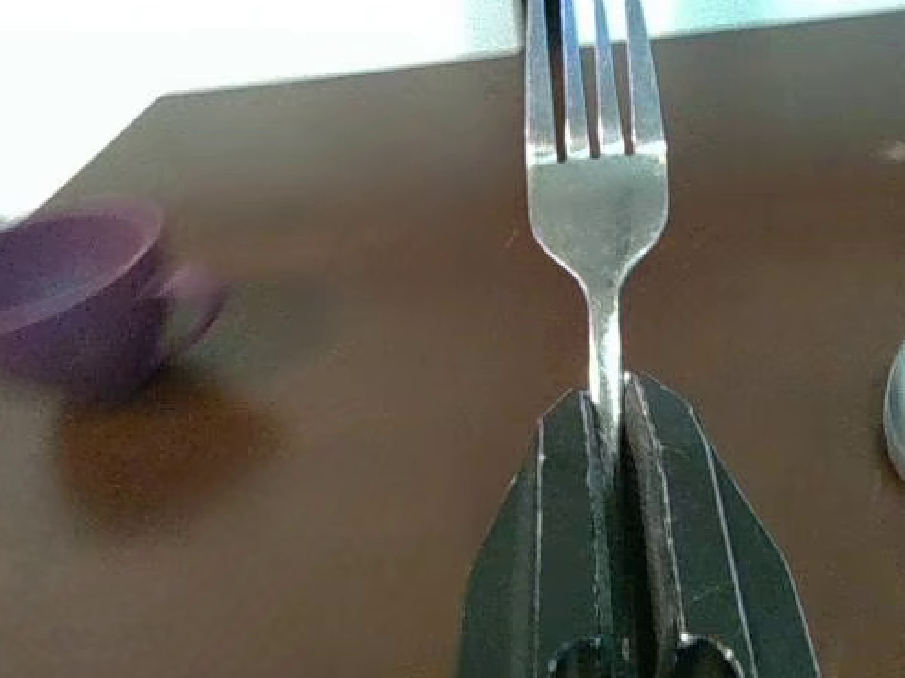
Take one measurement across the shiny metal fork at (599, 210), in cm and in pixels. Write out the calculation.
Actual span ≈ 2.3 cm
Opposite edges: (530, 210), (666, 210)
Apparent span = 666 - 530 = 136 px
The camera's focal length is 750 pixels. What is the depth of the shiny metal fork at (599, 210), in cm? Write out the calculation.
Depth = focal length × actual span / apparent span = 750 × 2.3 / 136 = 12.7 cm
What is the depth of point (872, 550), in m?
0.232
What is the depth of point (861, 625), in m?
0.213
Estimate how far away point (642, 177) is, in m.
0.124
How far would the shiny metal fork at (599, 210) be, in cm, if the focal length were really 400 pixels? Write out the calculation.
Depth = focal length × actual span / apparent span = 400 × 2.3 / 136 = 6.8 cm
